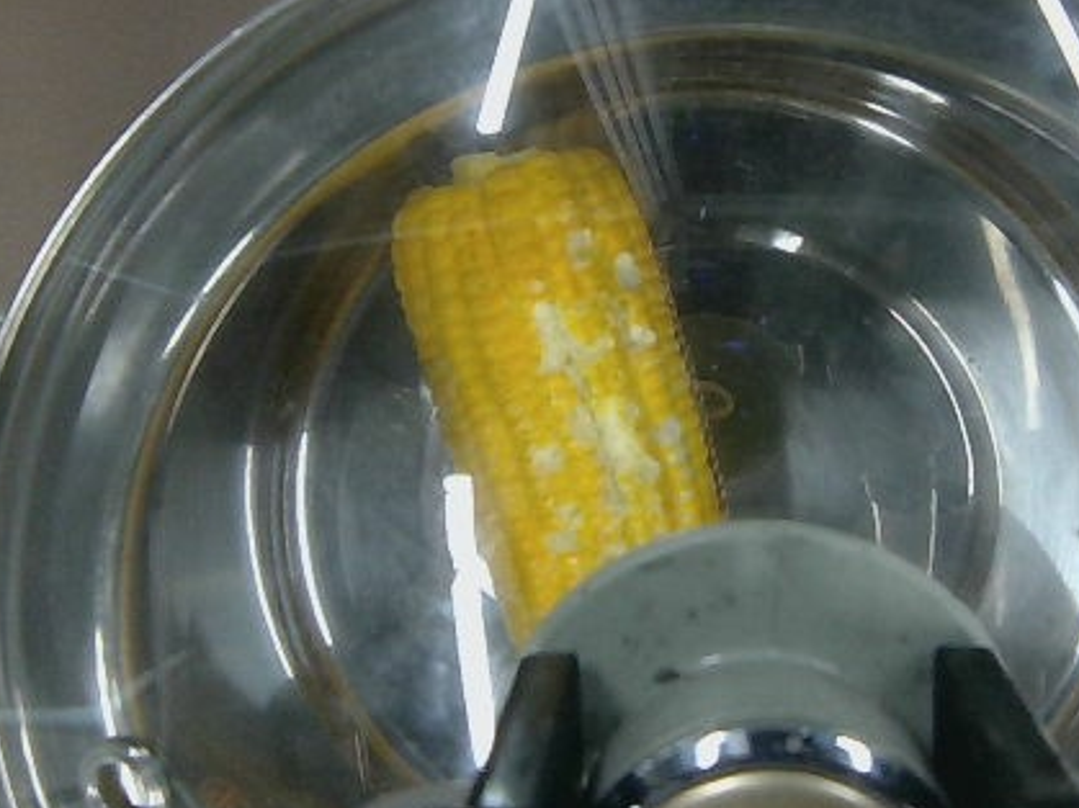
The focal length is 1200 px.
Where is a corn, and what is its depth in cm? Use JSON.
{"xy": [536, 297], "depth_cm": 22.3}
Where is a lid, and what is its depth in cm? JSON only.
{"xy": [1067, 310], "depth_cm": 24.8}
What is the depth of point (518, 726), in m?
0.135
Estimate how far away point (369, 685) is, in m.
0.242
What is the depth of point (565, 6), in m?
0.195
